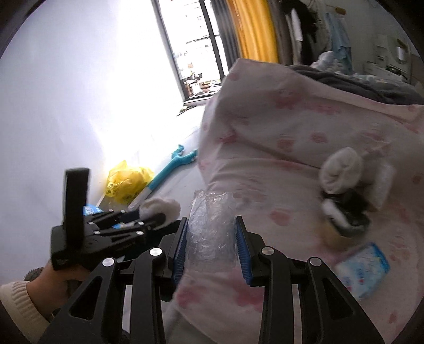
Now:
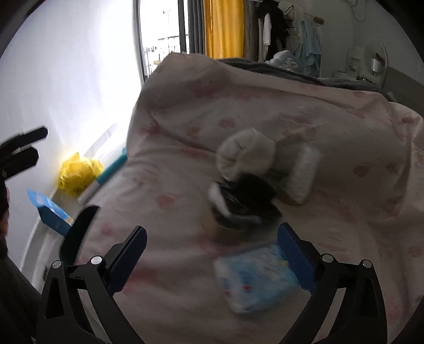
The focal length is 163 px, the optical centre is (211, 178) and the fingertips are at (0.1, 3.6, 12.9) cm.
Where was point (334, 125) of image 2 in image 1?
[400, 142]
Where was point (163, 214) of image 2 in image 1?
[282, 230]
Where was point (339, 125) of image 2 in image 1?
[403, 142]
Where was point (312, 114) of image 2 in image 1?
[384, 131]
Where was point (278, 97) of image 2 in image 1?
[354, 112]
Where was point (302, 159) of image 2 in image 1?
[383, 174]
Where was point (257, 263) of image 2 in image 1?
[364, 262]
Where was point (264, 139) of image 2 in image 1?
[357, 157]
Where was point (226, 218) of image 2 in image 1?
[343, 229]
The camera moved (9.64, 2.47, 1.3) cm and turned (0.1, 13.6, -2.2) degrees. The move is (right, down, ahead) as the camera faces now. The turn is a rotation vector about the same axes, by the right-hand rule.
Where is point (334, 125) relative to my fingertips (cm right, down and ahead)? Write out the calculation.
Same point in image 1: (400, 142)
Lens distortion: too large to triangulate
Depth by eye ≈ 16.3 cm
Right of the camera ≈ 16.2 cm
Down from the camera ≈ -7.0 cm
Offset = (right, down, depth) - fingertips = (16.2, -7.0, 16.3) - (0.1, 3.6, 12.9) = (16.1, -10.6, 3.4) cm
Would closing now pinch that exact spot? no
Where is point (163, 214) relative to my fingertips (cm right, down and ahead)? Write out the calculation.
Same point in image 1: (282, 230)
Lens distortion: too large to triangulate
Depth by eye ≈ 18.1 cm
Right of the camera ≈ -5.7 cm
Down from the camera ≈ 4.2 cm
Offset = (right, down, depth) - fingertips = (-5.7, 4.2, 18.1) - (0.1, 3.6, 12.9) = (-5.8, 0.6, 5.2) cm
Would closing now pinch that exact spot? no
